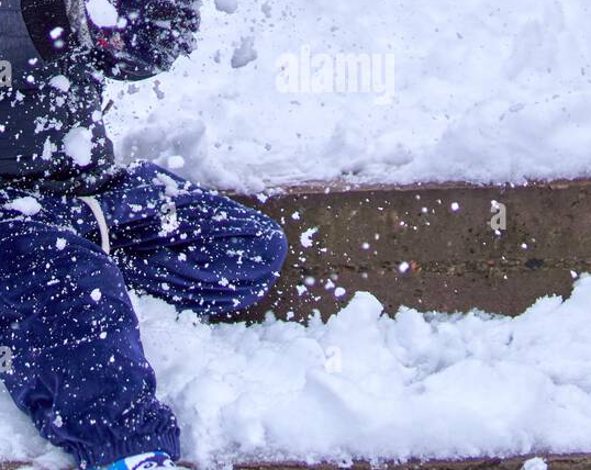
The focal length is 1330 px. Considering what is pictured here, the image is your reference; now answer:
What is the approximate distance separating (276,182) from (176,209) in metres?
0.42

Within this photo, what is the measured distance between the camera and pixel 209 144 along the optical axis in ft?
11.4

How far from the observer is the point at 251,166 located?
11.5 ft

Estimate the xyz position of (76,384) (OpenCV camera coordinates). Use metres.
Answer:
(-0.41, 0.28, 2.55)

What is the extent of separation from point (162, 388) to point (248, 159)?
0.94 m

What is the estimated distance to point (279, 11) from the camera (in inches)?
173

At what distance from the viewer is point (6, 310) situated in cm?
269

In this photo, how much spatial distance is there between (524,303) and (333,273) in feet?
1.57

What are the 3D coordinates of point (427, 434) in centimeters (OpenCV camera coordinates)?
(26, 39, 263)

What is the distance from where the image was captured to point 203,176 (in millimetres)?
3394

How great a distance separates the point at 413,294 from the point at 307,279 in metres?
0.27

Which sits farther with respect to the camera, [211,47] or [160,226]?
[211,47]

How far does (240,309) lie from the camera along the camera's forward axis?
3171 mm

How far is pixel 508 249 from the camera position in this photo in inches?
129

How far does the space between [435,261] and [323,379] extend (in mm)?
665

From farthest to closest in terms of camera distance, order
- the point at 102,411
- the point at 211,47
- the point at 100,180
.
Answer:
the point at 211,47 > the point at 100,180 > the point at 102,411

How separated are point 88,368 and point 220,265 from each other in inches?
22.7

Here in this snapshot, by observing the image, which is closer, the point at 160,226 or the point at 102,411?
the point at 102,411

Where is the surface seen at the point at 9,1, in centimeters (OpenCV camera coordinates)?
(-55, -45, 256)

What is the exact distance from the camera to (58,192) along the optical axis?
2962 mm

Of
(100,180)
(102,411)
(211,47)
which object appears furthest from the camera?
(211,47)

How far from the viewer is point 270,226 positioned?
311 cm

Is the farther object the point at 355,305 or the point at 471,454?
the point at 355,305
